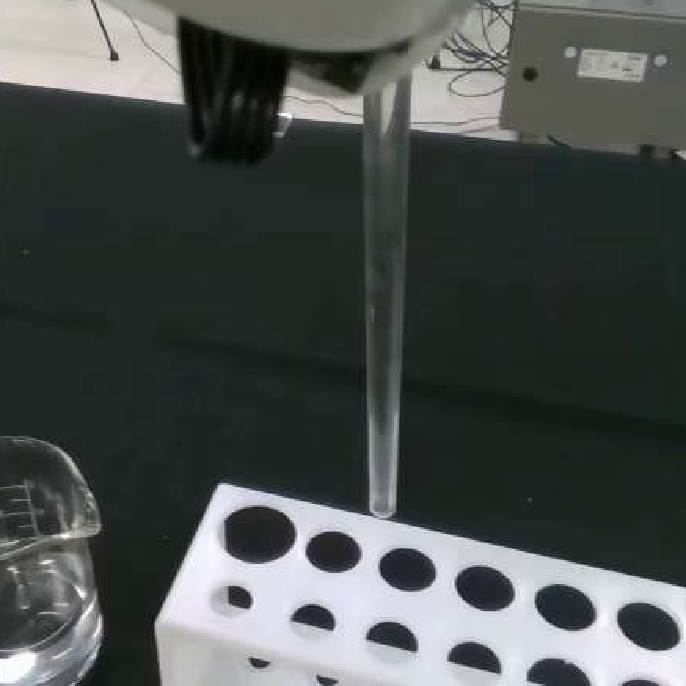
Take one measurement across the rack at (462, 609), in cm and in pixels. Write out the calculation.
Actual size ≈ 19.3 cm
Opposite edges: (171, 584), (674, 584)
Size in the image = 674 - 171 = 503 px
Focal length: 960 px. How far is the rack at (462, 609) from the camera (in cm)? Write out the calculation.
Depth = focal length * actual size / size in the image = 960 * 19.3 / 503 = 36.8 cm
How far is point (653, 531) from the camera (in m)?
0.491
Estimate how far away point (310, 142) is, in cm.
84.3
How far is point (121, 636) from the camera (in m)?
0.442
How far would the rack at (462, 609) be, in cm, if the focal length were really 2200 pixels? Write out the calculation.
Depth = focal length * actual size / size in the image = 2200 * 19.3 / 503 = 84.4 cm
